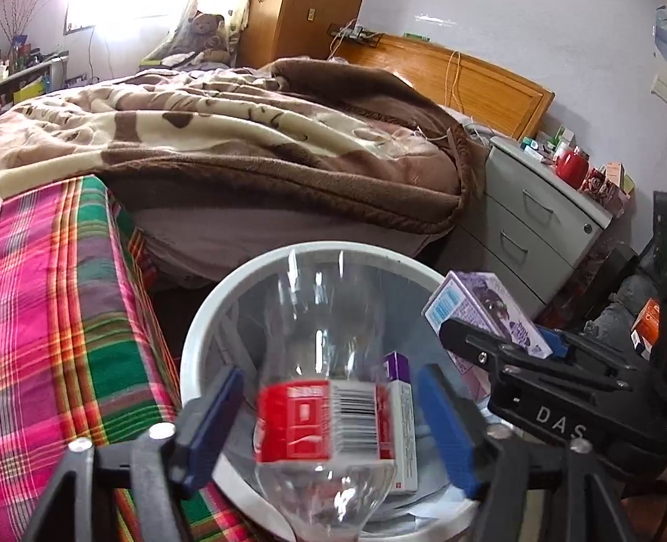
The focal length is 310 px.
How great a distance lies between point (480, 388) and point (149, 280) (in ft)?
1.452

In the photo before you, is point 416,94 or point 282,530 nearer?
point 282,530

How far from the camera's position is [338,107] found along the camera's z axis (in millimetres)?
935

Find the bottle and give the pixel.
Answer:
(324, 385)

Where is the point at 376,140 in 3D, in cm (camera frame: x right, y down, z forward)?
(11.0, -33.6, 73.8)

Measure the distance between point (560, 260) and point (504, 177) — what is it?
0.269 m

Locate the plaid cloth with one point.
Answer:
(59, 305)

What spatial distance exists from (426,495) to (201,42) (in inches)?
103.65

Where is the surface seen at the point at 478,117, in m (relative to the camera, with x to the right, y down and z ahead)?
(0.596, -0.640, 1.052)

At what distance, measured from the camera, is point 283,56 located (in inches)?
61.92

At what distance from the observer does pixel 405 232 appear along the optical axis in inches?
24.35

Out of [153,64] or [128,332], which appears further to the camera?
[153,64]

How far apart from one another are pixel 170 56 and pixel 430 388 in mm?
2518

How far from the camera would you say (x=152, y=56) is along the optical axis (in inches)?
60.60

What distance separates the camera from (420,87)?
4.128ft

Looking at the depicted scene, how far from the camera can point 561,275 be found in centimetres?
65.3

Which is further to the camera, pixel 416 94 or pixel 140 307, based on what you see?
pixel 416 94

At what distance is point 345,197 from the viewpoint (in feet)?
1.742

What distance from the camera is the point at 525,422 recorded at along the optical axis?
0.273ft
